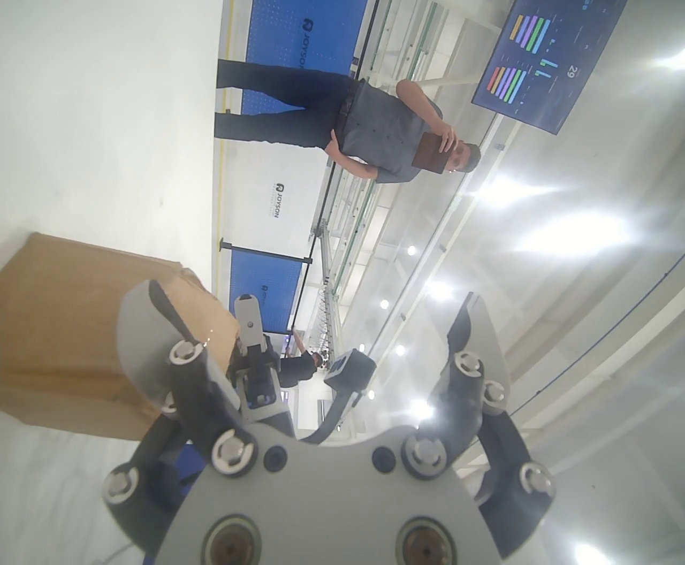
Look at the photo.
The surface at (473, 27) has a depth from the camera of 2.98 m.
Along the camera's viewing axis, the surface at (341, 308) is 7.34 m out.
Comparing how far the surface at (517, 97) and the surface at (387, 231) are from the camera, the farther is the surface at (387, 231).
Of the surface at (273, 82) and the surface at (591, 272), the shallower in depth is the surface at (273, 82).
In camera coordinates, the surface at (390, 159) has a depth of 1.53 m.
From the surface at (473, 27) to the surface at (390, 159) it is 3.23 m.
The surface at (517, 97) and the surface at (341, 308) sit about 5.81 m from each other.
